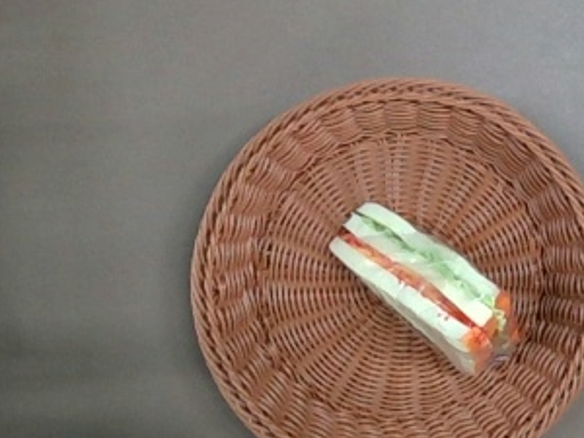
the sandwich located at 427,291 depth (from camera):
476 mm
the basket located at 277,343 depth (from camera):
582 mm
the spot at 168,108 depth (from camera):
587 mm
